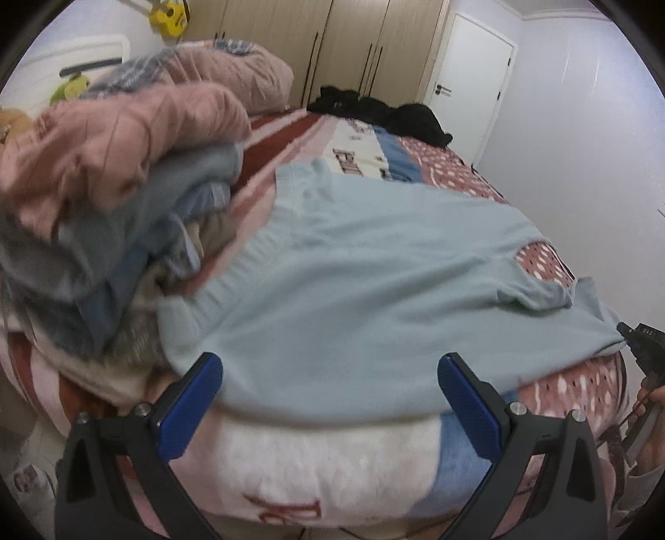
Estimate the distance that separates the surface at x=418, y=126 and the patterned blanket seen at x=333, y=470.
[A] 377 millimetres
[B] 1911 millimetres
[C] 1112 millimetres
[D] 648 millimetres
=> C
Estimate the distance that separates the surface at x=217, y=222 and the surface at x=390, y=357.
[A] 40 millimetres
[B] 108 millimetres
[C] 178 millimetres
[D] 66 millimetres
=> C
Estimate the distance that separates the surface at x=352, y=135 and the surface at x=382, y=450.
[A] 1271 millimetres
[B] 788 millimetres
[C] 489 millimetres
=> B
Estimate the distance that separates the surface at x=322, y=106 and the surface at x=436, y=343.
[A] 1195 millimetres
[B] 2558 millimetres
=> A
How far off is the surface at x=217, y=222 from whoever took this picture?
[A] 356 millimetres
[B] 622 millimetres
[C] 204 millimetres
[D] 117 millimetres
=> C
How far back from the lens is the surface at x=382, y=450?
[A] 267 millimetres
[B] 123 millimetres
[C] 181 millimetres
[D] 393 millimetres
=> B
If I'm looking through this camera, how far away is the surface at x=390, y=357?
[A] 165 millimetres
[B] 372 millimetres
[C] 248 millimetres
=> A
